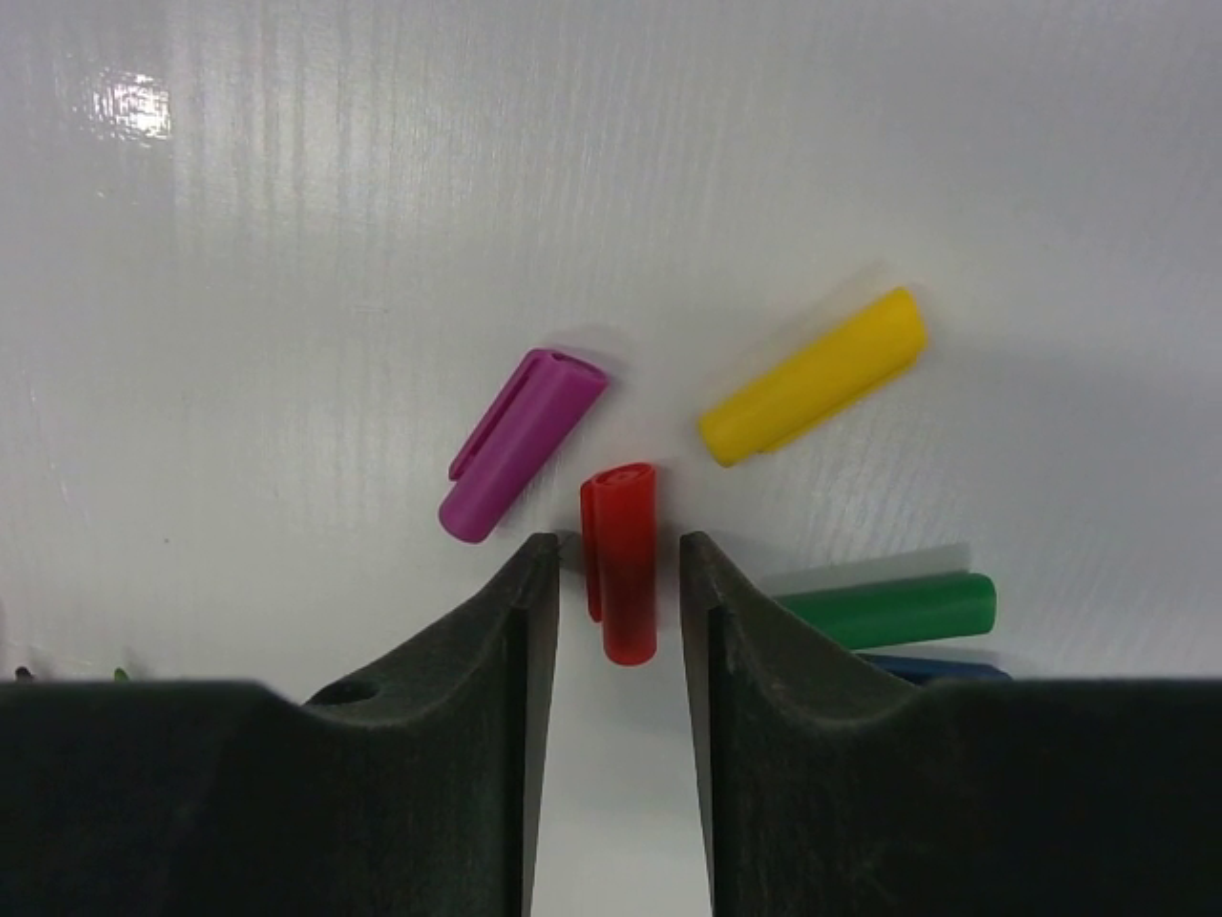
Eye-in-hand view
**What's the actual width across the purple cap at pixel column 548, row 392, in cm?**
1.4

**Judging by the image, how wide do you think the yellow cap at pixel column 875, row 344 is, in cm?**
1.2

**please estimate depth for the red cap at pixel column 621, row 495
Report lengths in cm.**
13.9

**how long is the yellow cap at pixel column 875, row 344
Report lengths in cm.**
4.1

**Estimate the red cap at pixel column 621, row 495's real width, not how big it looks in the image. Report lengths in cm.**
1.4

